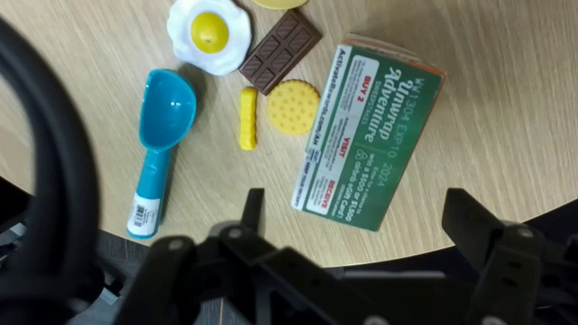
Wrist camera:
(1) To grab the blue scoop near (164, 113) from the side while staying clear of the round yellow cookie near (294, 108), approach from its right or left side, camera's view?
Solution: Left.
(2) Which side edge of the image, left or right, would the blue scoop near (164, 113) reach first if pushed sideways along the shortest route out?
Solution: Left.
